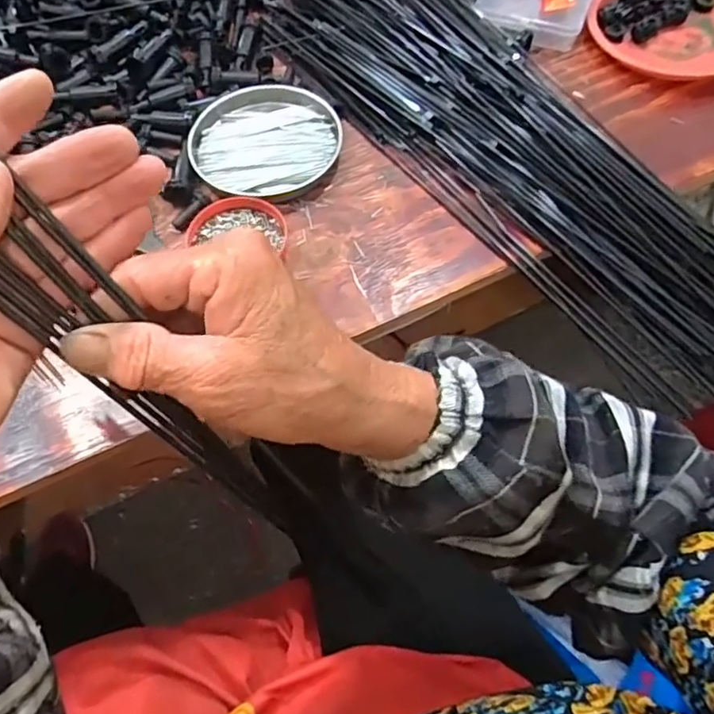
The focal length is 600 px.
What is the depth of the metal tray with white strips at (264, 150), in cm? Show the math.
Opposite edges: (186, 143), (342, 143)
Real size ≈ 14.1 cm
Size in the image = 342 − 186 = 156 px
Depth = focal length × real size ÷ size in the image = 600 × 14.1 ÷ 156 = 54.2 cm
